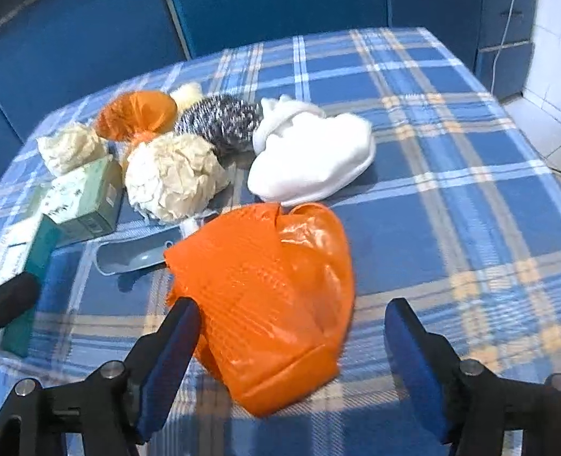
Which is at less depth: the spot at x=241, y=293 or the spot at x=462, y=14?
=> The closer one is the spot at x=241, y=293.
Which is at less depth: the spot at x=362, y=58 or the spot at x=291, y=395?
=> The closer one is the spot at x=291, y=395.
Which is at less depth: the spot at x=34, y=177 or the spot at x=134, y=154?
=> The closer one is the spot at x=134, y=154.
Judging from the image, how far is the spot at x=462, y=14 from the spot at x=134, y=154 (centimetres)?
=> About 96.0 centimetres.
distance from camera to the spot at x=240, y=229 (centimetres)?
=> The depth is 15.4 centimetres.
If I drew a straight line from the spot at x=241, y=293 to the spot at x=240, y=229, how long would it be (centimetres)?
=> Somewhere around 3.6 centimetres.
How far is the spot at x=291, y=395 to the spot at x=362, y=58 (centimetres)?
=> approx 29.8 centimetres
